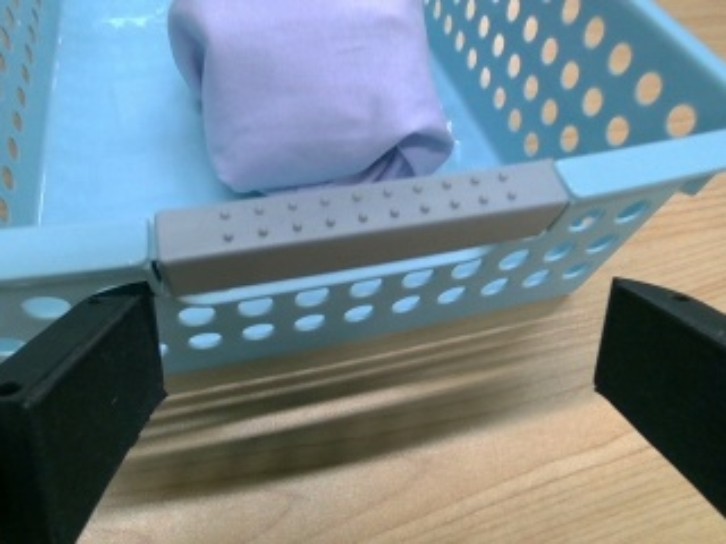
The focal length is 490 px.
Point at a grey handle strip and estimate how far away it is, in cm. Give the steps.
Pixel: (257, 241)
Opposite edges: (160, 255), (566, 194)
Apparent size = sqrt((566 - 160)**2 + (255 - 194)**2) = 411 px
Physical size ~ 7.7 cm
Depth = focal length * physical size / apparent size = 490 * 7.7 / 411 = 9.2 cm
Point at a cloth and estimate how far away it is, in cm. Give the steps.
Pixel: (305, 71)
Opposite edges: (198, 96), (436, 96)
Apparent size = 436 - 198 = 238 px
Physical size ~ 8.1 cm
Depth = focal length * physical size / apparent size = 490 * 8.1 / 238 = 16.7 cm
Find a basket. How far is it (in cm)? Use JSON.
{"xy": [35, 191], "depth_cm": 18.8}
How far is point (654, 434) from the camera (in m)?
0.081
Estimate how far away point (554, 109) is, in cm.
18.6
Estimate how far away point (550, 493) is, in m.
0.142
